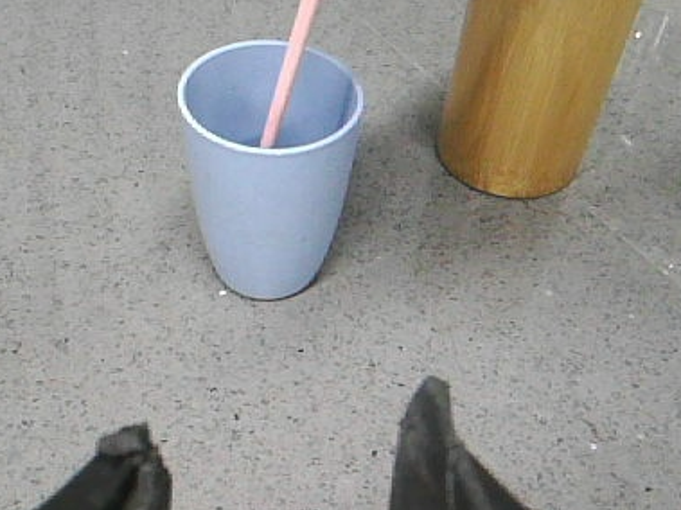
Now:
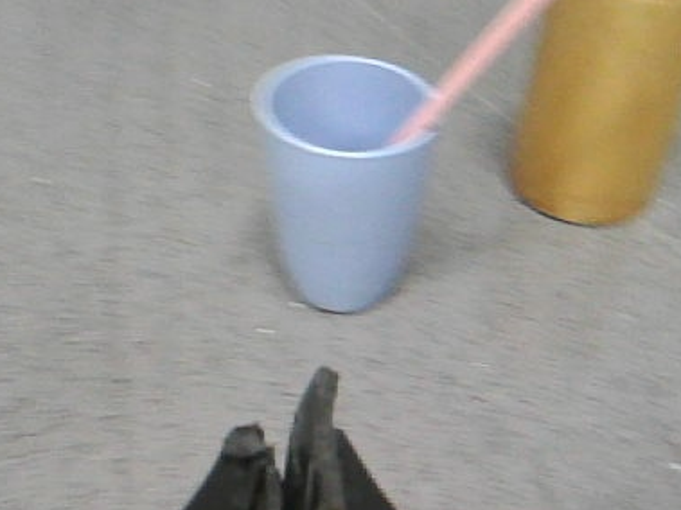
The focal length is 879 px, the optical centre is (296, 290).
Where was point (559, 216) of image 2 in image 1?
[487, 189]
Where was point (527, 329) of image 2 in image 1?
[451, 310]
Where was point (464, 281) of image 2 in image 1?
[390, 261]
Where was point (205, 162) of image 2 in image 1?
[128, 140]
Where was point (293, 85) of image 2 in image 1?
[209, 74]
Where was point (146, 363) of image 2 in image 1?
[67, 360]
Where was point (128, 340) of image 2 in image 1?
[48, 336]
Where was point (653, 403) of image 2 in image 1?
[572, 382]
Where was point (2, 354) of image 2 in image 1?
out of view
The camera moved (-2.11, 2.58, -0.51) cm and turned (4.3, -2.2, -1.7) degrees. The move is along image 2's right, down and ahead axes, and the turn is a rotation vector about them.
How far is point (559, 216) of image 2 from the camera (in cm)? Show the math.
In image 1: (487, 189)
Lens distortion: small
Without the rotation = (487, 189) rotated by (-4.3, 2.2, 1.7) degrees = (523, 261)
Disparity in y = 261 - 216 = 45 px
Pixels from centre = 261 - 290 = -29 px
Depth = (focal length · move down - pixels from centre · move ahead) / disparity = (879 · 2.58 - (-29) · (-0.51)) / 45 = (2267.82 - 14.79) / 45 = 2253.03 / 45 = 50.1 cm
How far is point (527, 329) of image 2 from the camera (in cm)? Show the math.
In image 1: (451, 310)
Lens distortion: small
Without the rotation = (451, 310) rotated by (-4.3, 2.2, 1.7) degrees = (485, 382)
Disparity in y = 382 - 329 = 53 px
Pixels from centre = 382 - 290 = 92 px
Depth = (focal length · move down - pixels from centre · move ahead) / disparity = (879 · 2.58 - 92 · (-0.51)) / 53 = (2267.82 - (-46.92)) / 53 = 2314.74 / 53 = 43.7 cm
